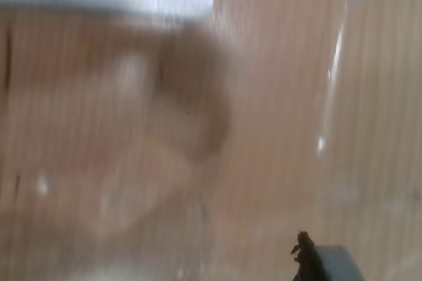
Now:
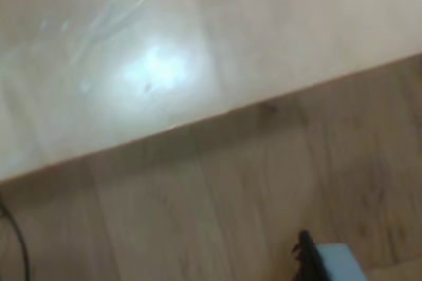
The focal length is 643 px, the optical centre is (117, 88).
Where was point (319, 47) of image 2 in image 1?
out of view
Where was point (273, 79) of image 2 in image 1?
out of view
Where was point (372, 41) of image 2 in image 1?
out of view
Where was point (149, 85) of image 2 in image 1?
out of view
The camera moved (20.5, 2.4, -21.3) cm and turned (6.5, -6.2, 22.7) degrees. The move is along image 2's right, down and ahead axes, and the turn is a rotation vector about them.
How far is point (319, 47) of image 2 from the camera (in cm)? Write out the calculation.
Same point in image 1: out of view, so can't triangulate
Depth ≈ 41.4 cm
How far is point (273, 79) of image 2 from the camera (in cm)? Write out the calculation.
Same point in image 1: out of view, so can't triangulate
Depth ≈ 41.0 cm
